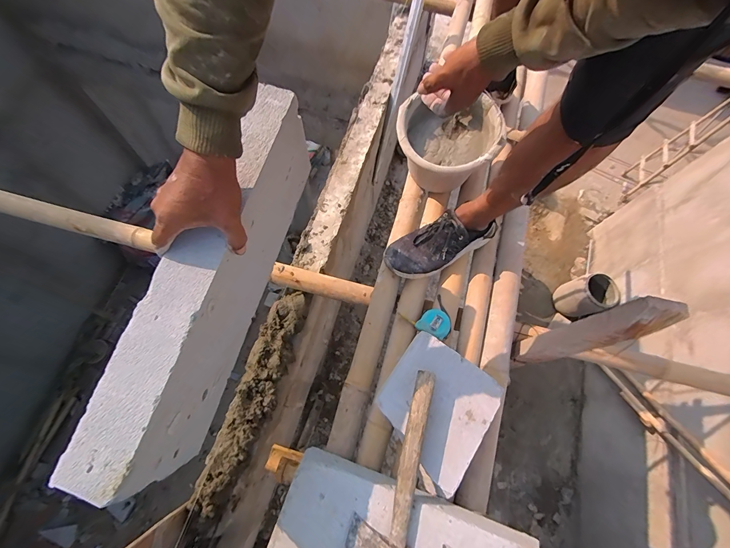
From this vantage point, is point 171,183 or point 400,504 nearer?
point 171,183

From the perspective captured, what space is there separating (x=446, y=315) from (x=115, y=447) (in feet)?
1.955

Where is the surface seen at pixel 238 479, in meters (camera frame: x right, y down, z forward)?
(-0.286, 0.464, 0.738)

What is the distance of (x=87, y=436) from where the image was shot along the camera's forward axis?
35.8cm

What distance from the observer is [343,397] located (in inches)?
27.52

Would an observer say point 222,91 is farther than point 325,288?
No

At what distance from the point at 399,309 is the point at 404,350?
95 mm

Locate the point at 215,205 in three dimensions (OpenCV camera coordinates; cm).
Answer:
(-17.4, -8.0, 38.0)

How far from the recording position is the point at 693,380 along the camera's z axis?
78.4cm

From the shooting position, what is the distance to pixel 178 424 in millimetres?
432

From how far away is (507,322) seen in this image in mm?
752

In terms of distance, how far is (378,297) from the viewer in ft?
2.544

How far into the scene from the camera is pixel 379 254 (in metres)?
1.593

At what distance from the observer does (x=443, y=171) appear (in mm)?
721

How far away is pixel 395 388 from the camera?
62.6 cm

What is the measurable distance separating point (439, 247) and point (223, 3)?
1.908ft

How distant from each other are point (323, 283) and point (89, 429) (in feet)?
1.771

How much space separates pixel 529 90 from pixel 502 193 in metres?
0.627

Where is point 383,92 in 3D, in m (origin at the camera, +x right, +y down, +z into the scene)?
(0.067, -0.657, 1.185)

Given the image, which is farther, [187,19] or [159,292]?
[159,292]

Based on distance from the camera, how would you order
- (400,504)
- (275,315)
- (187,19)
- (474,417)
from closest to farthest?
1. (187,19)
2. (400,504)
3. (474,417)
4. (275,315)

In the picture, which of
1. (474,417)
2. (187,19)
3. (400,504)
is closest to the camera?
(187,19)

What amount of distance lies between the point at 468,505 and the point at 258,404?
484mm
